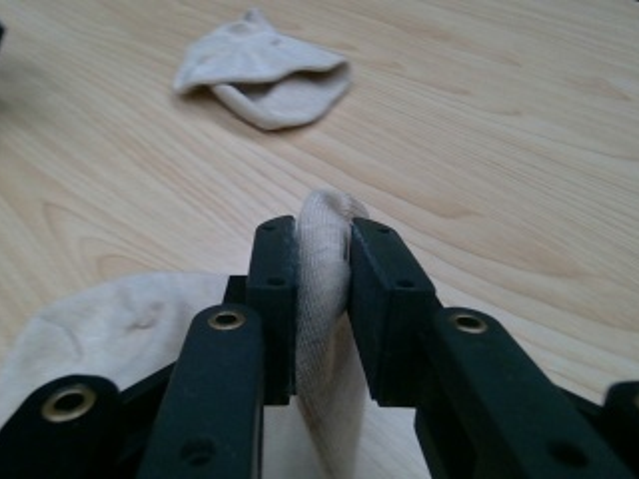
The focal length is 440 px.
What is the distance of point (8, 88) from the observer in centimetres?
24.9

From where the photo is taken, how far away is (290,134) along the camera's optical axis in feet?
0.775

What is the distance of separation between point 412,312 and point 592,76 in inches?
11.81

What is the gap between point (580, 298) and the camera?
0.590 feet

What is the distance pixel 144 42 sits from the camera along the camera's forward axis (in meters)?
0.294

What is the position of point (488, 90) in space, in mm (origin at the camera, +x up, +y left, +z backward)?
(93, -105, -280)

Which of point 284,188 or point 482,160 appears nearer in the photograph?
point 284,188

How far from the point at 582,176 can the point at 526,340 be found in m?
0.111

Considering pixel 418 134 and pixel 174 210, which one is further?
pixel 418 134

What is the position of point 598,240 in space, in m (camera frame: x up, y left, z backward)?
(0.000, -0.124, -0.202)

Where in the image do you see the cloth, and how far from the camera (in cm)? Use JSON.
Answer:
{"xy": [320, 234], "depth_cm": 10.7}

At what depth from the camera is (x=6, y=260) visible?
0.555ft

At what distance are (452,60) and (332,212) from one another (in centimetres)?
23.2

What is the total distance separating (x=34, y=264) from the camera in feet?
0.555

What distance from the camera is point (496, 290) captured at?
17.9 centimetres

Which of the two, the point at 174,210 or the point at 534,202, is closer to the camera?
the point at 174,210

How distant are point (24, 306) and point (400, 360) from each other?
0.148 metres

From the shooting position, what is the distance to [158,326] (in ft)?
0.488
